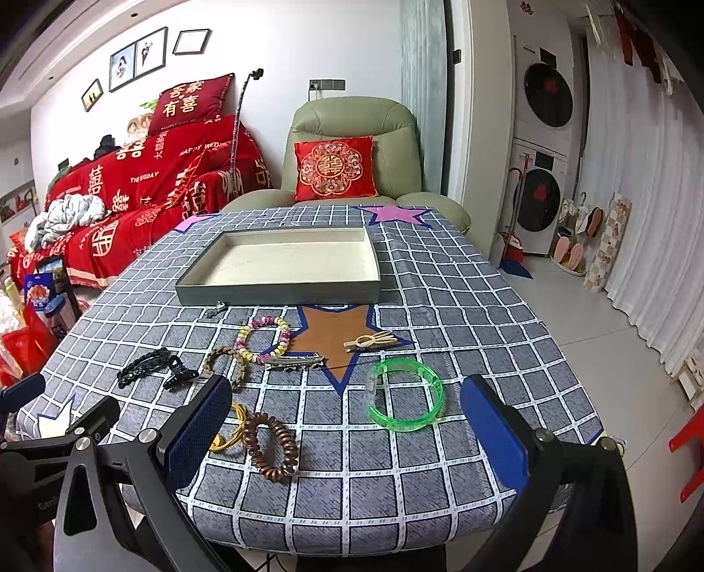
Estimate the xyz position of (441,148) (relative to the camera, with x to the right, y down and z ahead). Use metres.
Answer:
(0.556, -0.878, 1.308)

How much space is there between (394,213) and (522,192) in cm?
127.7

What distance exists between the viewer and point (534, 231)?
5.482 ft

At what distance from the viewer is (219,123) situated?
141.5 cm

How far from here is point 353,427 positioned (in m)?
0.217

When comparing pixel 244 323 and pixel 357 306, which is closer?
pixel 244 323

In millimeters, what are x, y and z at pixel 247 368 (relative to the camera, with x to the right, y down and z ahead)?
(-103, 71, 268)

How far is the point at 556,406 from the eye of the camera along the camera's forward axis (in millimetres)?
209

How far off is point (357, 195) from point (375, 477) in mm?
1231

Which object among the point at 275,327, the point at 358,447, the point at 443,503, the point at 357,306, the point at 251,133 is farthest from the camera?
the point at 251,133

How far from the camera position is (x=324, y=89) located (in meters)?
1.532

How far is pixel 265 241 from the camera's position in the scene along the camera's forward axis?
20.58 inches

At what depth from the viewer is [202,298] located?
349 mm

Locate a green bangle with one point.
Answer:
[405, 398]

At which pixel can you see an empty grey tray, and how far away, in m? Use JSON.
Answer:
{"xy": [282, 294], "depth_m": 0.348}

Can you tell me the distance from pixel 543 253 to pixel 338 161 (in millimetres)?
1805

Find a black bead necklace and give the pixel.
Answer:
[141, 365]

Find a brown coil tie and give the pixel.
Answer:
(271, 447)

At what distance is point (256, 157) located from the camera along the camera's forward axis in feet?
5.352

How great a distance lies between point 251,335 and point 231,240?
0.293 meters

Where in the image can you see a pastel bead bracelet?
(264, 341)

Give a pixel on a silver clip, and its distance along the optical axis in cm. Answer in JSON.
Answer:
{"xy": [293, 361], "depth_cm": 27.3}

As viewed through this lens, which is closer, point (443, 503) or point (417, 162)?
point (443, 503)
